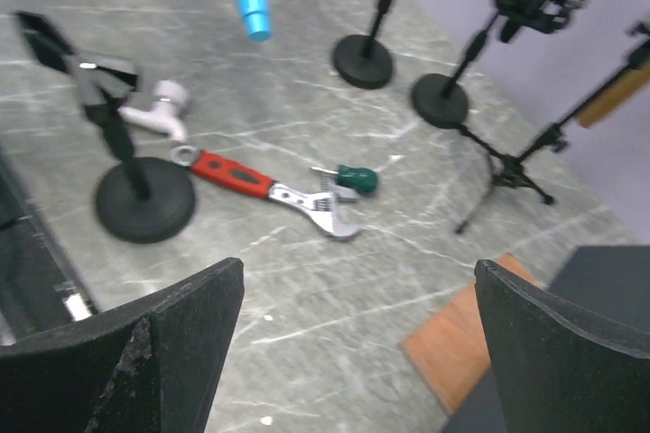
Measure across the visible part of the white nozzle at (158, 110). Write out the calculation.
Real size ≈ 6.9 cm
Endpoints: (151, 129), (171, 80)
Size in the image = √((171 - 151)² + (129 - 80)²) = 53 px
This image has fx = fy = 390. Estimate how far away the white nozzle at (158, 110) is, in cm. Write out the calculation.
Depth = focal length · real size / size in the image = 390 · 6.9 / 53 = 50.8 cm
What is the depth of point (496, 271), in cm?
12.2
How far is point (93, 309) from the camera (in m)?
0.41
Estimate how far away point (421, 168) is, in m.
0.61
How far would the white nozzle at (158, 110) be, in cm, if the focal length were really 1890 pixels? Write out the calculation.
Depth = focal length · real size / size in the image = 1890 · 6.9 / 53 = 246.1 cm
